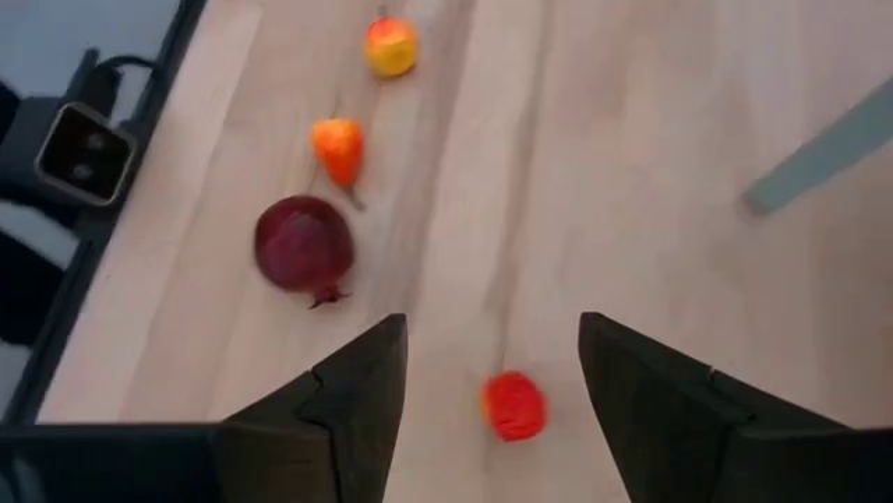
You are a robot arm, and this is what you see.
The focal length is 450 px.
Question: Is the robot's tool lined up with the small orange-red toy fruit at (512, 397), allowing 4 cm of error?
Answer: no

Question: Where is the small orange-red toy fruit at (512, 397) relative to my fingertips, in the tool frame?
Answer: 1.7 cm to the right / 6.9 cm down / 6.2 cm forward

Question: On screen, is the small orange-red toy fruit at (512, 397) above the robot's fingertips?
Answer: no

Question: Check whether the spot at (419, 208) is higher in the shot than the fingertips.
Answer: yes

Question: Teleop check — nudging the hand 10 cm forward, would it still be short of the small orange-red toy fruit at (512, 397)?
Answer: no

